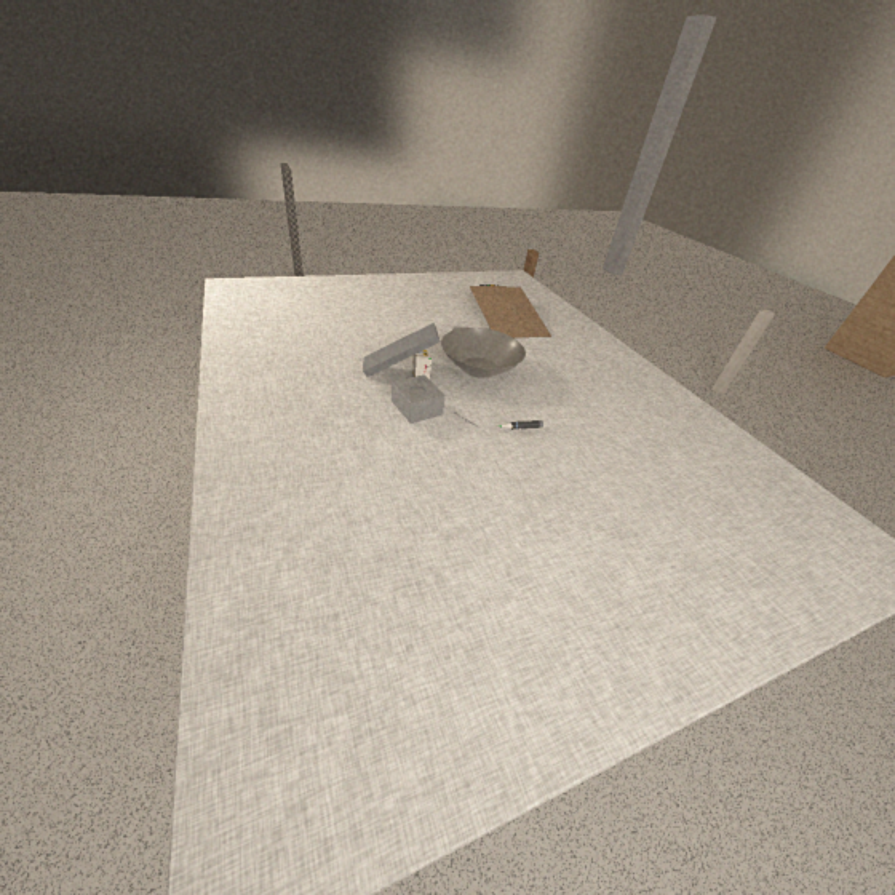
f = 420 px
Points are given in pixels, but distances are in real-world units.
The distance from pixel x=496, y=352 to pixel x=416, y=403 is 30.8 centimeters.
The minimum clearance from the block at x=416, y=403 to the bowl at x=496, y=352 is 7.7 centimeters.
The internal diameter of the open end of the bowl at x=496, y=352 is 17.6 centimeters.
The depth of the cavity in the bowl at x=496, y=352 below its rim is 4.9 centimeters.
